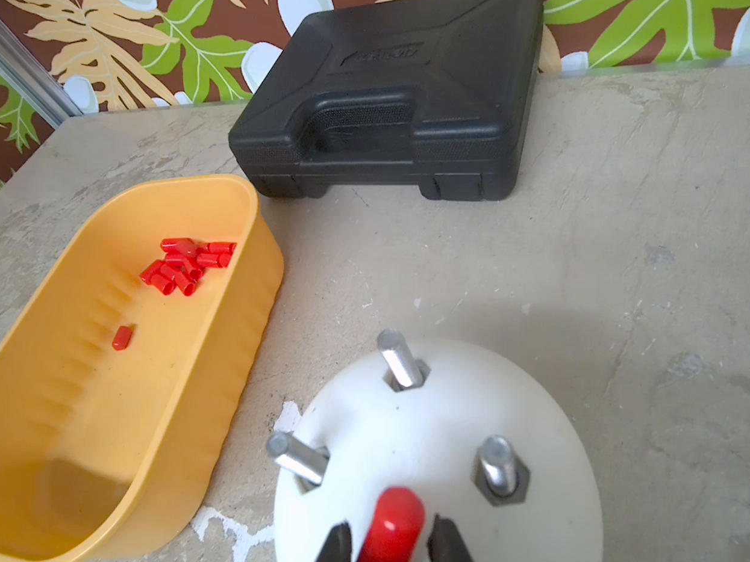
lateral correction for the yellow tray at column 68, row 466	Left
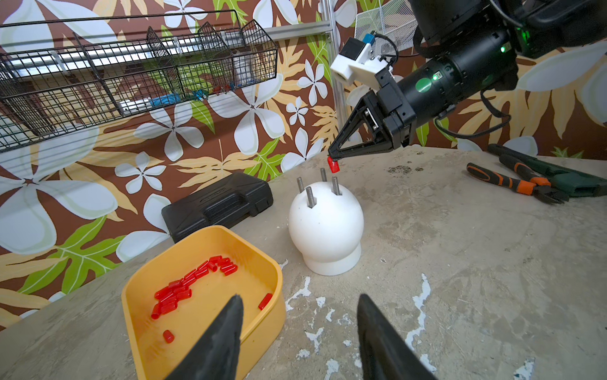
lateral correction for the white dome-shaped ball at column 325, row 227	Right
